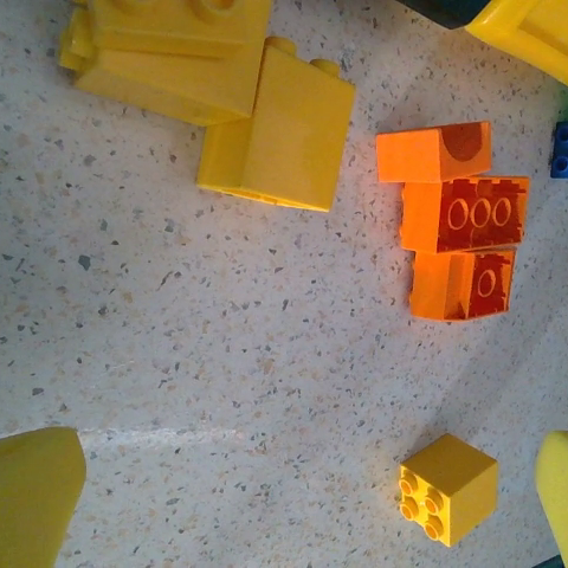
If an object sitting exactly at the photo's centre swapped places with the small yellow brick @ [449, 486], which way would that object move, left or right?
Right.
Measuring x from the photo's centre, increasing to the right, is the small yellow brick @ [449, 486]'s horizontal error negative or positive?
Positive.
